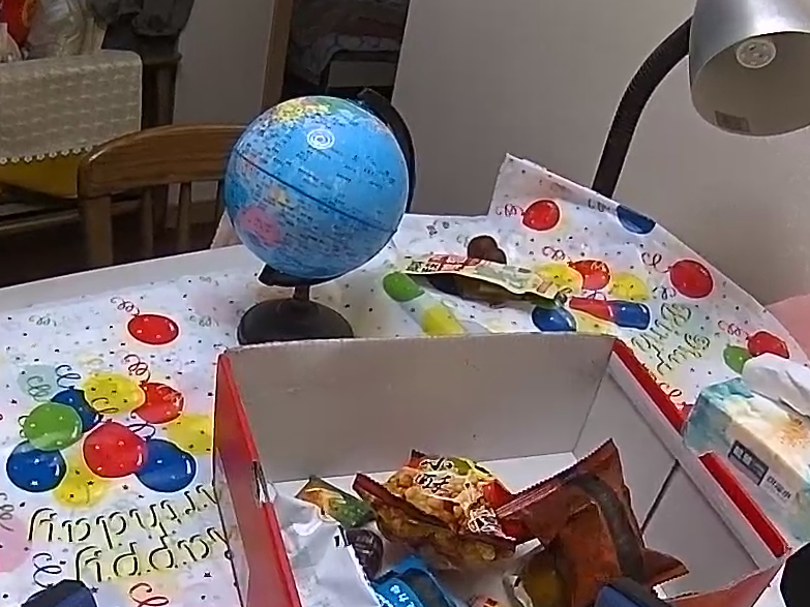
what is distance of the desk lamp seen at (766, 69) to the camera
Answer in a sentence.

The desk lamp seen at (766, 69) appears at a camera distance of 53.2 cm.

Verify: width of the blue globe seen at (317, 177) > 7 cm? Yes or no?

yes

